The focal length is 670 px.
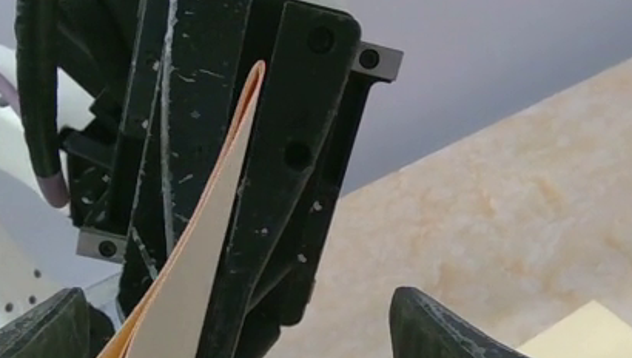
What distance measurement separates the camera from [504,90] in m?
0.793

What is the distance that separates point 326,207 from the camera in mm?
212

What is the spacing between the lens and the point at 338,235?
0.710m

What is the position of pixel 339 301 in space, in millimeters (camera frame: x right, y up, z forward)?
(21, -114, 619)

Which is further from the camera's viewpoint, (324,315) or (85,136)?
(324,315)

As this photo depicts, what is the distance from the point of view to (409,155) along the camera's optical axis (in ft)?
2.700

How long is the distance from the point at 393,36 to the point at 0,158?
1.651ft

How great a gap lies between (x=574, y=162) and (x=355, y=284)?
0.742ft

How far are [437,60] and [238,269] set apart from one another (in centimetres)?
64.5

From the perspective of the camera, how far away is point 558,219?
57.1 centimetres

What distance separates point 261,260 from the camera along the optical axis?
0.166 m

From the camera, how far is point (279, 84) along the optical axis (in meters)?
0.180

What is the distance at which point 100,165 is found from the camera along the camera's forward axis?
0.984ft

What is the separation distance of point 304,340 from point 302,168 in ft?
1.453

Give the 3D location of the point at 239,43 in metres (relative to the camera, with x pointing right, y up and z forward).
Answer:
(-0.021, 0.036, 0.179)

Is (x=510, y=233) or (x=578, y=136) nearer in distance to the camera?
(x=510, y=233)

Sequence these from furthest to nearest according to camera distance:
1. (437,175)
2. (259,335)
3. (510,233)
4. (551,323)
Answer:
(437,175)
(510,233)
(551,323)
(259,335)

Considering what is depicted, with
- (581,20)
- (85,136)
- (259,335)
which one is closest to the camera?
(259,335)

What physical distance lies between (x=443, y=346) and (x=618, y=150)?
55.5 cm

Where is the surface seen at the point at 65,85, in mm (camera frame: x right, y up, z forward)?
(-127, 47, 331)

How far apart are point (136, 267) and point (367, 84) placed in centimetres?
9.1

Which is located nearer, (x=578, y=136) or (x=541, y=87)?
(x=578, y=136)

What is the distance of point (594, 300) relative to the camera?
486mm
